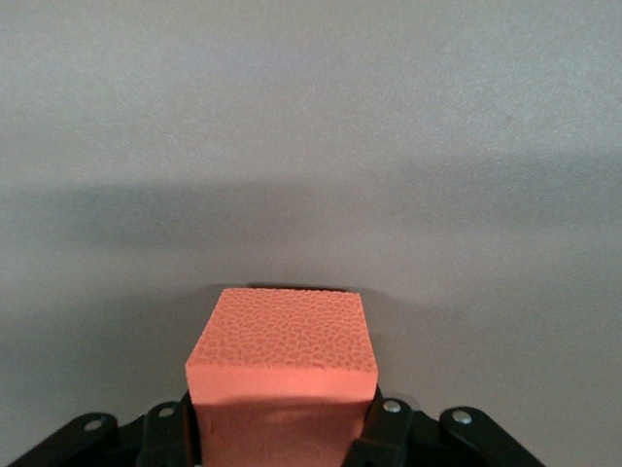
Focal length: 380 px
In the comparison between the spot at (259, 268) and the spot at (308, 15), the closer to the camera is the spot at (308, 15).
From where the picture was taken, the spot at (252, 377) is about 11.3 cm away.
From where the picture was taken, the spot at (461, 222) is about 15.8 cm away.
